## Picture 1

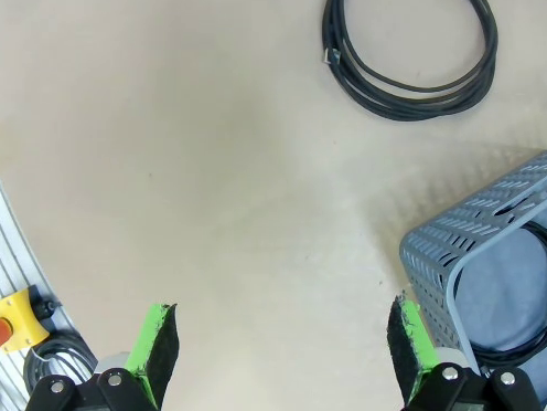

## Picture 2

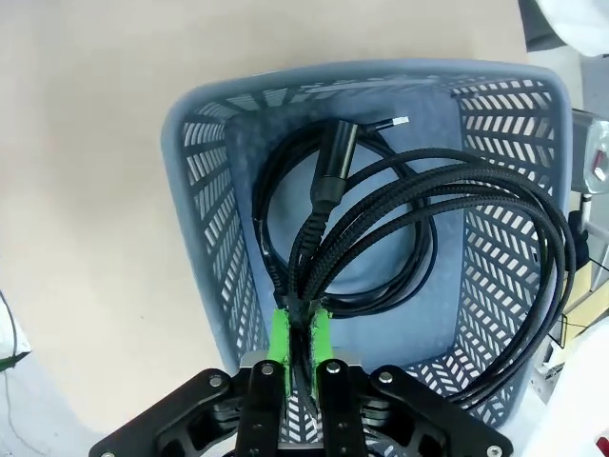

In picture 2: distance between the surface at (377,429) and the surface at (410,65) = 6 in
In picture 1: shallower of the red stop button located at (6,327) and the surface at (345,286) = The surface at (345,286)
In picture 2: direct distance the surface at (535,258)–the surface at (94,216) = 14 in
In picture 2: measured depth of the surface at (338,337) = 13 in
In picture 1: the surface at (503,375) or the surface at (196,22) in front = The surface at (503,375)
